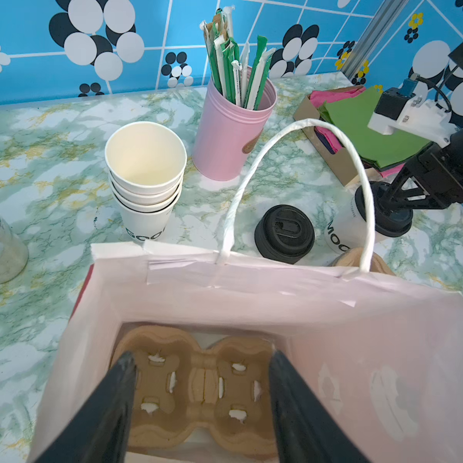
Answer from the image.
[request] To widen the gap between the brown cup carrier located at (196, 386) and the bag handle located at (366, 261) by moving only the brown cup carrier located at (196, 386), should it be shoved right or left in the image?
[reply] left
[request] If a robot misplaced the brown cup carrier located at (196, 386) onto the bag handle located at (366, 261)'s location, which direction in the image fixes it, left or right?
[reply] left
